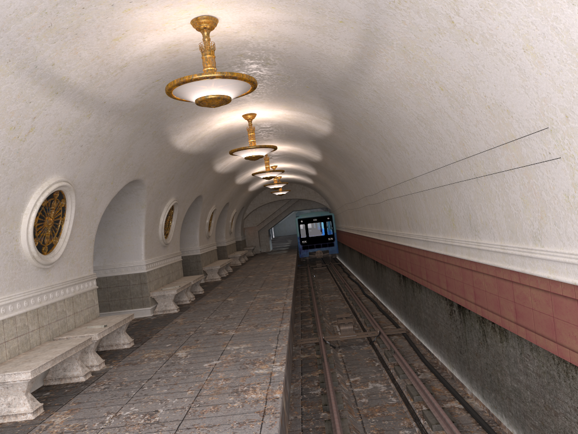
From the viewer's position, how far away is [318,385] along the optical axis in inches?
326

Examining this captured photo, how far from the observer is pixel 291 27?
563 cm

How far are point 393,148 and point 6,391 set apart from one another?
6.19 m

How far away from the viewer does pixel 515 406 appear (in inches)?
222

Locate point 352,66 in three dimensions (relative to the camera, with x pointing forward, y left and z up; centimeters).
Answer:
(615, -78, 185)

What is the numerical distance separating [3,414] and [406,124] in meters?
5.75

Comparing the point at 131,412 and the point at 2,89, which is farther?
the point at 131,412

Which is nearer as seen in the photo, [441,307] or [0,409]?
[0,409]

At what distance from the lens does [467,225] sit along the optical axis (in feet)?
20.4

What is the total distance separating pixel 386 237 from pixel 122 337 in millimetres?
6718

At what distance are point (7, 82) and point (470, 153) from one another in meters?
4.64

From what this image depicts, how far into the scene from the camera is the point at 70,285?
7433mm

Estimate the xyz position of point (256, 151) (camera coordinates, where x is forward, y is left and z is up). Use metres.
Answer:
(10.05, 0.65, 1.32)

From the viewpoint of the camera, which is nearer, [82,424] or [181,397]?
[82,424]

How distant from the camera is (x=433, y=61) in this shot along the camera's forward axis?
4645 millimetres

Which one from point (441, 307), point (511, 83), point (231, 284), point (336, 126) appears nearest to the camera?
point (511, 83)

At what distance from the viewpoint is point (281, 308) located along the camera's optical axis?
33.2ft

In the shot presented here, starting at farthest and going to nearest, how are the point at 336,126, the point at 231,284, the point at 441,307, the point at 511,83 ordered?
the point at 231,284 → the point at 336,126 → the point at 441,307 → the point at 511,83

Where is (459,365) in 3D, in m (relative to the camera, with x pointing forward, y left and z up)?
(7.70, -2.62, -2.29)

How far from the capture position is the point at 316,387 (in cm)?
815

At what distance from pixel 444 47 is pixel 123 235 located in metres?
8.59

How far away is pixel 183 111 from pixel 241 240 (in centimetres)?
2069

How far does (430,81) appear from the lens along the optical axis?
503 centimetres
